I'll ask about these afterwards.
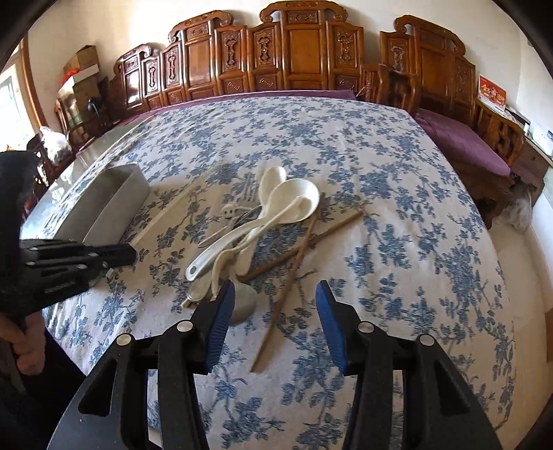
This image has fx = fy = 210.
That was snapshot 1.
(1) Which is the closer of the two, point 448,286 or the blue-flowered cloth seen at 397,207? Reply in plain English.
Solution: Point 448,286 and the blue-flowered cloth seen at 397,207 differ in depth, and the closer of them is point 448,286.
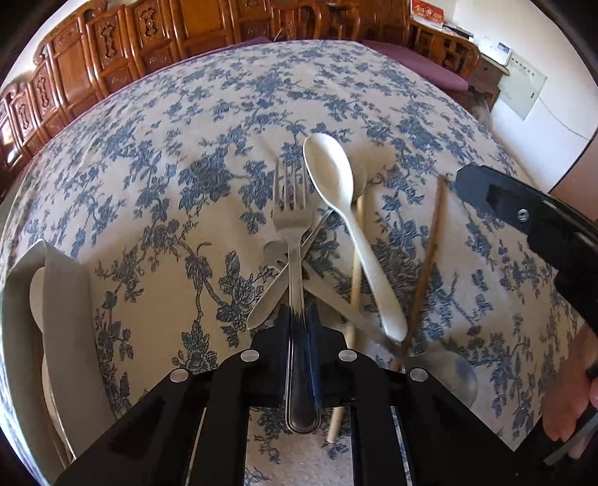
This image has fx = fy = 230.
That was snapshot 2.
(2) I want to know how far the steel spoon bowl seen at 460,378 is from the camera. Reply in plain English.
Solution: The camera's distance to the steel spoon bowl seen at 460,378 comes out to 4.3 inches.
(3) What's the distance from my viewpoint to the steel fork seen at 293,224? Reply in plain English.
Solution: The range from the camera to the steel fork seen at 293,224 is 6.1 inches.
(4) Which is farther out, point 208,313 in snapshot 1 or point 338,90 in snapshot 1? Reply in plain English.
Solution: Of point 208,313 in snapshot 1 and point 338,90 in snapshot 1, the more remote from the camera is point 338,90 in snapshot 1.
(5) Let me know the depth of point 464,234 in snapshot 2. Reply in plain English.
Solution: The scene depth at point 464,234 in snapshot 2 is 6.1 inches.
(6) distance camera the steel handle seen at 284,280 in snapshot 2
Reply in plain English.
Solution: The steel handle seen at 284,280 in snapshot 2 sits 5.4 inches from the camera.
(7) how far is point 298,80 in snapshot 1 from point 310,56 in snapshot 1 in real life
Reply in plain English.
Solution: The estimated distance from point 298,80 in snapshot 1 to point 310,56 in snapshot 1 is 6.9 inches.
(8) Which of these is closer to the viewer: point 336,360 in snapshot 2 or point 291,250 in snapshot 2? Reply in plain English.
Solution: Comparing how far point 336,360 in snapshot 2 and point 291,250 in snapshot 2 are from the camera, the nearer is point 336,360 in snapshot 2.
